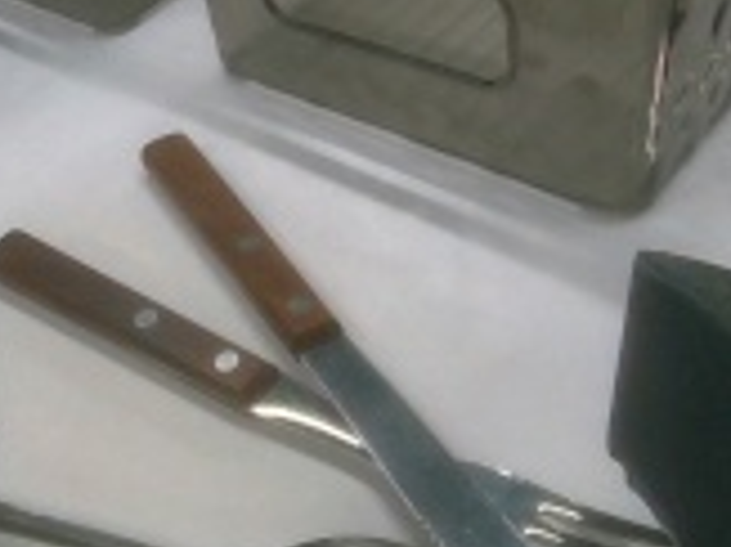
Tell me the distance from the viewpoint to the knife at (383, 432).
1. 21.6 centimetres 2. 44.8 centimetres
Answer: 1. 21.6 centimetres
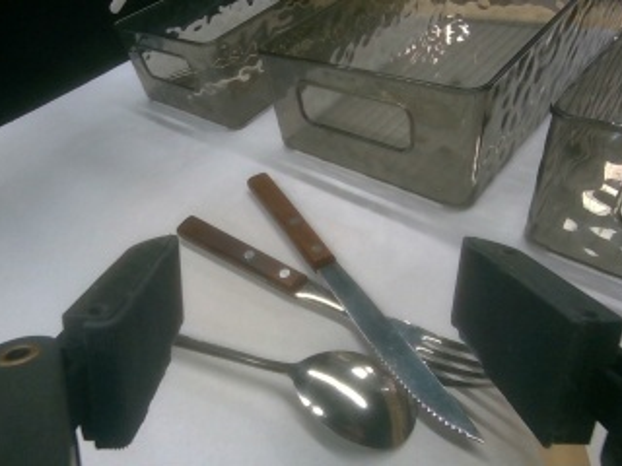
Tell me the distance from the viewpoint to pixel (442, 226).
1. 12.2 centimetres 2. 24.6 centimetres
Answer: 2. 24.6 centimetres
